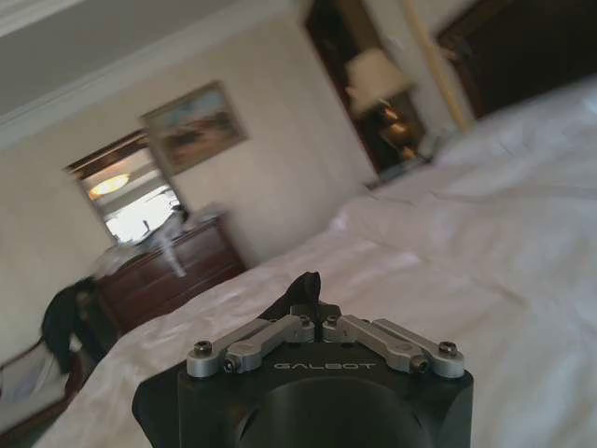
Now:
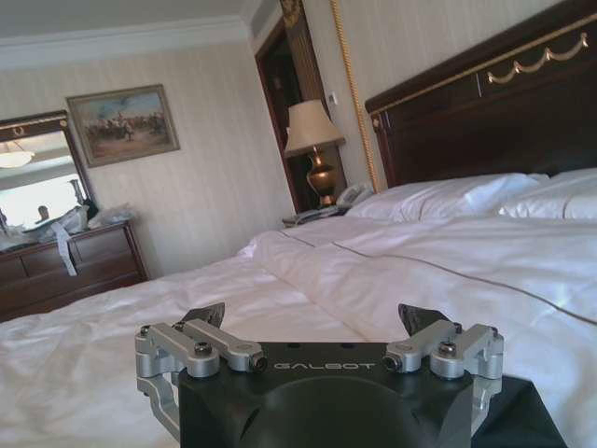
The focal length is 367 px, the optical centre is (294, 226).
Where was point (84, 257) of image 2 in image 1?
[188, 258]
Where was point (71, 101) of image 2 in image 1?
[145, 118]
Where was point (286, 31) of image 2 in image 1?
out of view
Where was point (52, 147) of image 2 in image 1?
[142, 165]
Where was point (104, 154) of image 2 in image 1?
[183, 160]
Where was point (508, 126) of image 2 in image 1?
out of view
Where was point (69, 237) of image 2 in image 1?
[171, 242]
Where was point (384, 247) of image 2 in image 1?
[498, 186]
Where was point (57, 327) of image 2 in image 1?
[181, 325]
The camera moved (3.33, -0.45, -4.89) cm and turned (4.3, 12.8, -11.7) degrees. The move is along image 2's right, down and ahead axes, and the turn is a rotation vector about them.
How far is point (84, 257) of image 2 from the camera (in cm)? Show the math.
In image 1: (188, 258)
Lens distortion: small
Corrected for the turn = (188, 258) rotated by (-4.3, -12.8, 11.7) degrees = (83, 257)
Shift in x = 83 − 84 = -1 px, too small to triangulate
Depth by eye ≈ 277.5 cm
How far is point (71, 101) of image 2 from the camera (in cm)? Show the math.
In image 1: (145, 118)
Lens distortion: small
Corrected for the turn = (145, 118) rotated by (-4.3, -12.8, 11.7) degrees = (70, 97)
Shift in y = 97 − 101 = -4 px, too small to triangulate
Depth by eye ≈ 311.0 cm
